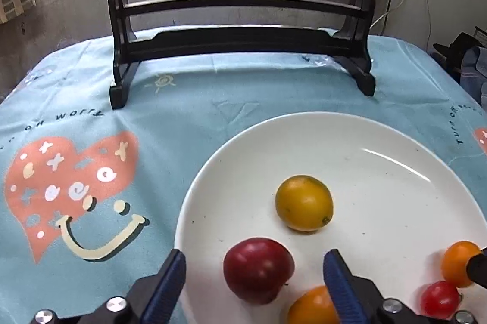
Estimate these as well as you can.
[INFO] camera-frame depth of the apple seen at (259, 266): 12.9 centimetres
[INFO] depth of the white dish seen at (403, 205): 21.0 centimetres
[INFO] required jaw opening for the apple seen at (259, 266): 3.4 centimetres
